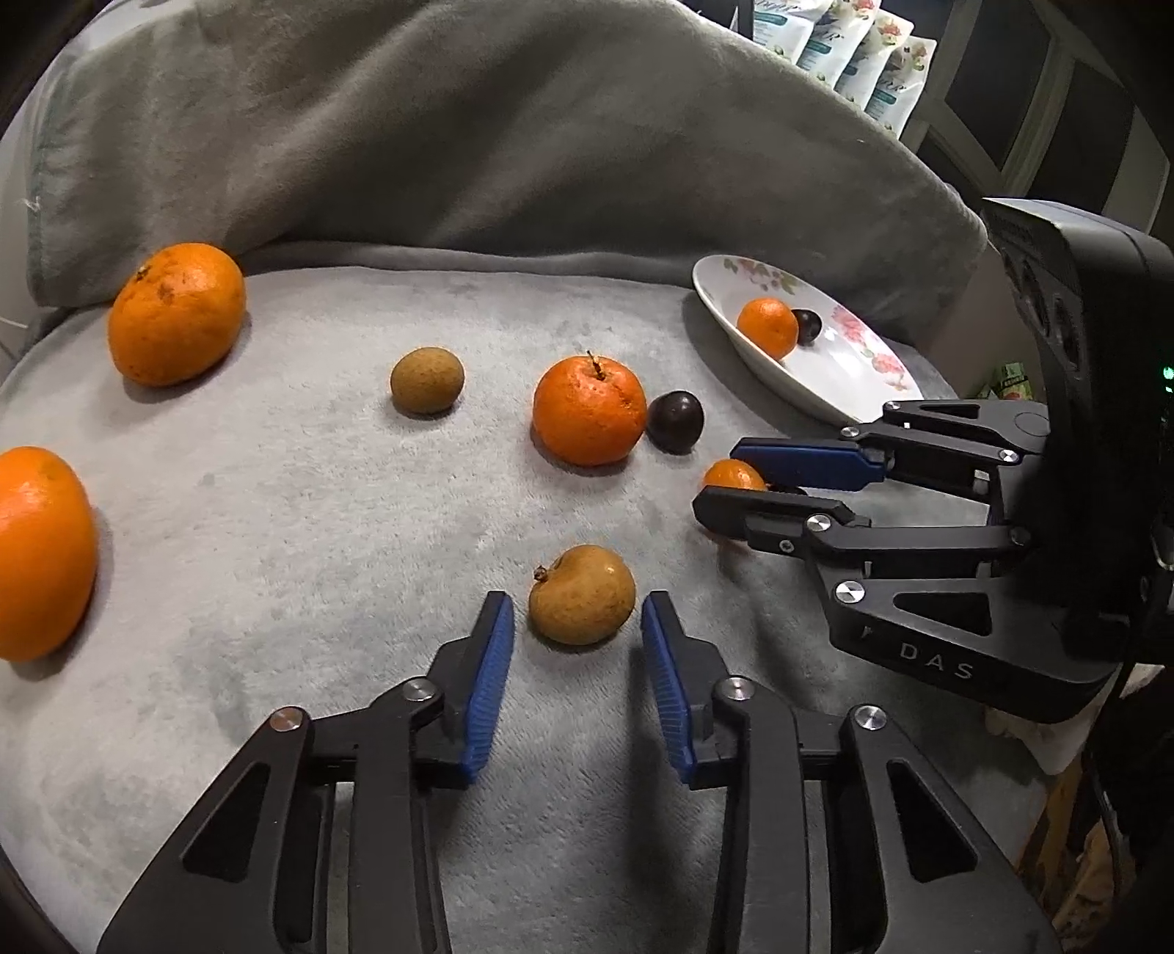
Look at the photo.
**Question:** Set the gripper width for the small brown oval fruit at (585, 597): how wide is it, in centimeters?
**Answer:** 2.9 cm

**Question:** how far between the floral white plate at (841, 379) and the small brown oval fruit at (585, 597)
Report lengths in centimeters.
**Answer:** 25.9 cm

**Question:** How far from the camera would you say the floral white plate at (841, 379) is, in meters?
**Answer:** 0.267 m

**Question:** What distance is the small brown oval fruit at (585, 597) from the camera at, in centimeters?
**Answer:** 11.1 cm

